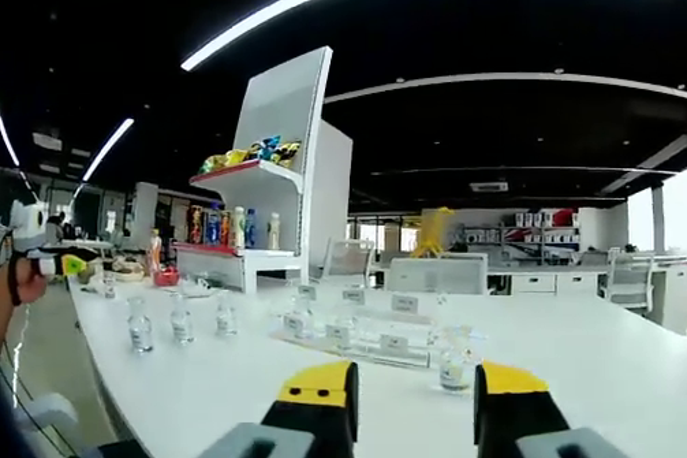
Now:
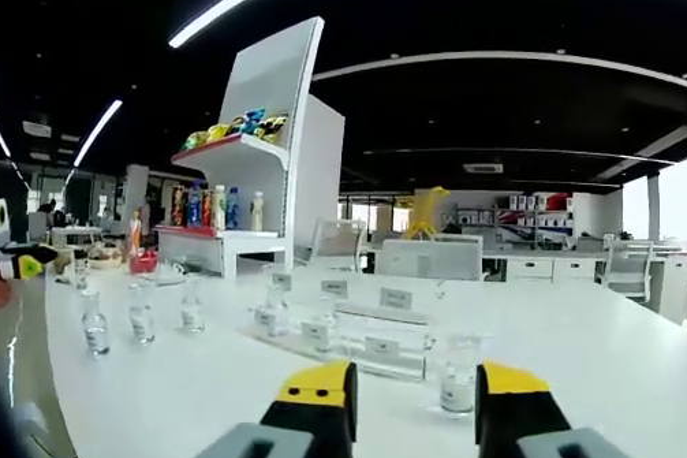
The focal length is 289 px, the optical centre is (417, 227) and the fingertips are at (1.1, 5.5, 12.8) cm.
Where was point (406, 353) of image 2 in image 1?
[413, 349]
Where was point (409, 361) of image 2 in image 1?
[415, 354]
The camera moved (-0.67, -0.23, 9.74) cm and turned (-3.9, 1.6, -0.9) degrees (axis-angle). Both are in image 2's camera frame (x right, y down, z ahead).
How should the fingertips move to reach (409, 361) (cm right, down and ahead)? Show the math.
Match in image 1: (415, 354)
Lens distortion: small
With the camera's turn undone = (415, 354) rotated by (3.9, -1.6, 0.9) degrees = (405, 331)
Disparity in y = 331 - 361 = -30 px
Pixels from centre = 331 - 227 = 104 px
Depth = (focal length · move down - pixels from centre · move ahead) / disparity = (289 · (-0.23) - 104 · 9.74) / (-30) = (-66.47 - 1012.96) / (-30) = -1079.43 / (-30) = 36.0 cm
Right of the camera ≈ -1.1 cm
Down from the camera ≈ 18.1 cm
Offset = (right, down, depth) - fingertips = (-1.1, 18.1, 36.0) - (1.1, 5.5, 12.8) = (-2.2, 12.6, 23.2) cm
Between the fingers? no
